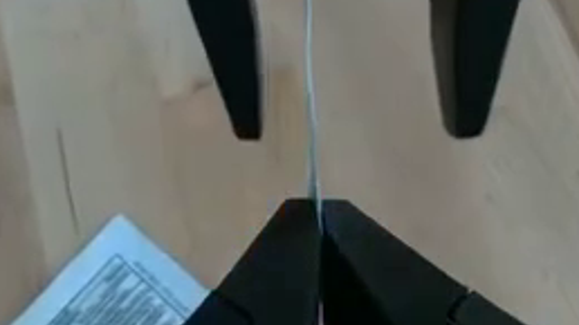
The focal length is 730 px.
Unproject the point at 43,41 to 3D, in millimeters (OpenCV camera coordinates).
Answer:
(-82, -40, 241)

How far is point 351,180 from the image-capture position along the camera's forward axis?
22.4cm

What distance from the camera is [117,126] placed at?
0.231 meters

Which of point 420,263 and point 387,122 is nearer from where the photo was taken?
point 420,263

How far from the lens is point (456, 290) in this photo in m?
0.078

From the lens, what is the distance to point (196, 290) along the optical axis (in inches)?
8.40

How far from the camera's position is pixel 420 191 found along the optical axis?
0.223 m

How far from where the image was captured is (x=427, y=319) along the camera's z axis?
0.072 meters

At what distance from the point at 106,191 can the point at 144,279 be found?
0.030m

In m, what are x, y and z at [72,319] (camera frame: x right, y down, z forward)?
(-0.062, 0.045, 0.211)

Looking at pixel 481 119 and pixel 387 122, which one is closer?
pixel 481 119

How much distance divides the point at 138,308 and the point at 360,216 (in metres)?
0.128

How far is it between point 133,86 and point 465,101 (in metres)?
0.149

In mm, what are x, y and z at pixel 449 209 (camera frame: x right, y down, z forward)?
(47, 14, 221)

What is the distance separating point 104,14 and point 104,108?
3.4 centimetres

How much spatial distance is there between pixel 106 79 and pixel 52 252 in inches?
2.26

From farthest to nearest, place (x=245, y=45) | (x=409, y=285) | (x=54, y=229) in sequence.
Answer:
(x=54, y=229) > (x=245, y=45) > (x=409, y=285)

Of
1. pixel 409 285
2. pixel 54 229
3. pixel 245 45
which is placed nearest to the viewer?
pixel 409 285

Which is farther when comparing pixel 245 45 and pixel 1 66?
pixel 1 66

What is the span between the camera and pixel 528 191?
0.727 ft

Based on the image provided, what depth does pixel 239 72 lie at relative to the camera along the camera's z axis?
10.7 cm

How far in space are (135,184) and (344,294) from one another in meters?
0.146

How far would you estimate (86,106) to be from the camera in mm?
233
